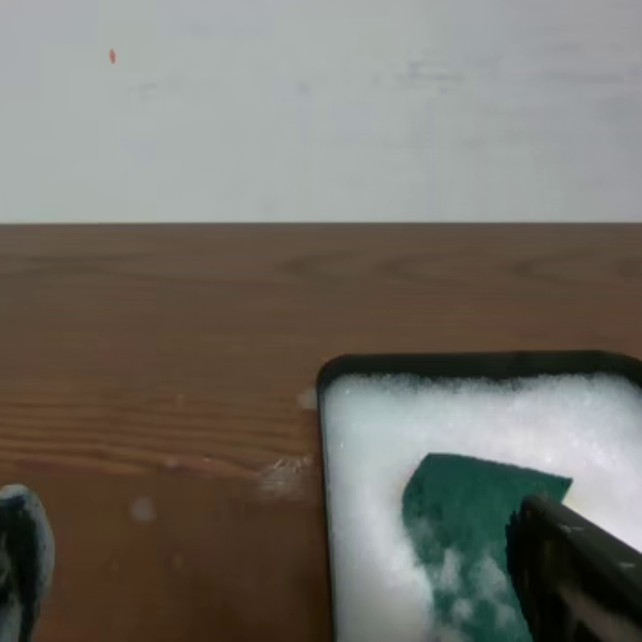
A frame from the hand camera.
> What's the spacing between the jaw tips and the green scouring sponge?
193 millimetres
